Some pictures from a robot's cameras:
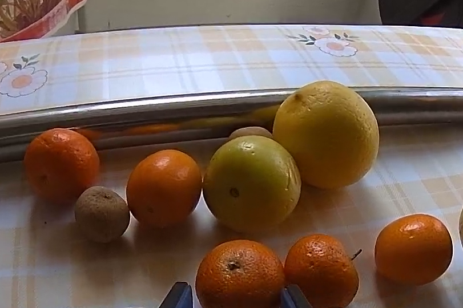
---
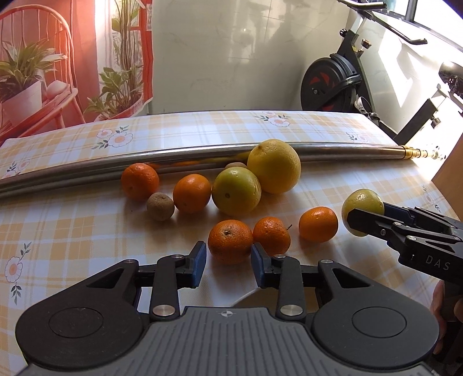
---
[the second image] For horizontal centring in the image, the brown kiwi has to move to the right.
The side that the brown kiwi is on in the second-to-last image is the left.
